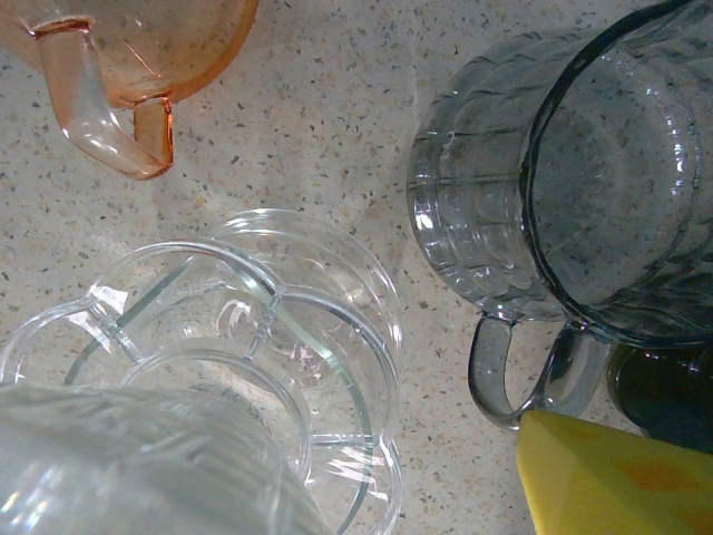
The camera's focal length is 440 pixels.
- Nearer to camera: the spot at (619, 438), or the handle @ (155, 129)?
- Comparing how far the spot at (619, 438) and the handle @ (155, 129) are from the camera, the nearer is the spot at (619, 438).
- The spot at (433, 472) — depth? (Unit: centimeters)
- The depth of the spot at (433, 472) is 21.4 centimeters.
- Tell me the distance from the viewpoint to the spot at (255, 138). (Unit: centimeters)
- The distance from the camera to the spot at (255, 138) is 18.4 centimeters.
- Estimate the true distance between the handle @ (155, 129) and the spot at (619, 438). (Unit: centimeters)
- The estimated distance from the spot at (619, 438) to the handle @ (155, 129) is 16.2 centimeters.
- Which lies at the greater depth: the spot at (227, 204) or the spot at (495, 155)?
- In terms of distance to the camera, between the spot at (227, 204) and the spot at (495, 155) the larger belongs to the spot at (227, 204).
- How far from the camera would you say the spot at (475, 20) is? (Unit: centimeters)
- Along the camera's viewing axis, the spot at (475, 20) is 17.4 centimeters out.
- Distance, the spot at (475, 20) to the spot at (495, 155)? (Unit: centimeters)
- The straight-line distance between the spot at (475, 20) and the spot at (495, 155) is 9.3 centimeters.
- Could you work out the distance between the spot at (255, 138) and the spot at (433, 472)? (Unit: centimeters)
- Going straight from the spot at (255, 138) to the spot at (433, 472) covers 17.7 centimeters.
